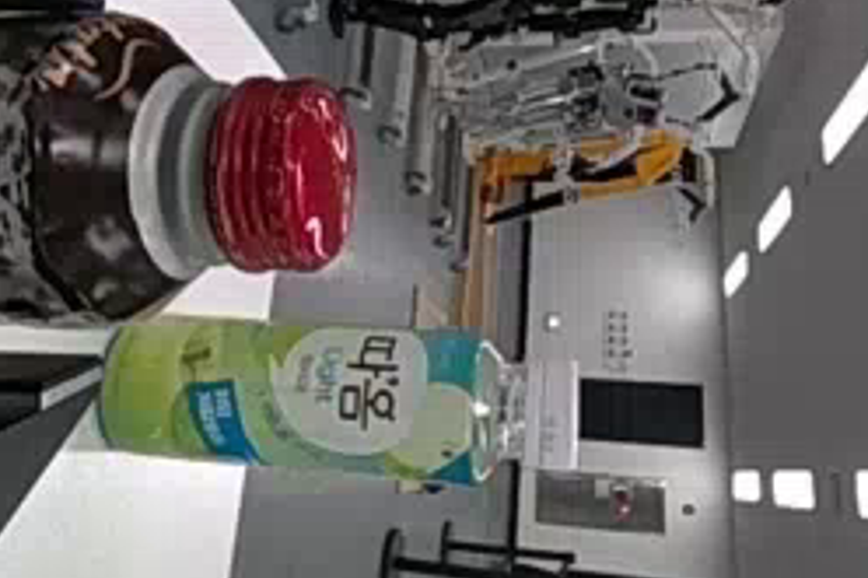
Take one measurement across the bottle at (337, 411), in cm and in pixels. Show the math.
True span ≈ 5.1 cm
Edge pixels: (332, 469), (345, 326)
Span in pixels = √((345 - 332)² + (469 - 326)²) = 144 px
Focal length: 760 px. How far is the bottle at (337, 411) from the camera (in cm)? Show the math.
Distance from the camera = focal length × true span / span in pixels = 760 × 5.1 / 144 = 26.9 cm
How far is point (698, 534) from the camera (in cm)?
768.1
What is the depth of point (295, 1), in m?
2.544
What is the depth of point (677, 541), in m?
7.717
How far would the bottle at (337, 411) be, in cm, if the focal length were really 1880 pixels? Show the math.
Distance from the camera = focal length × true span / span in pixels = 1880 × 5.1 / 144 = 66.6 cm
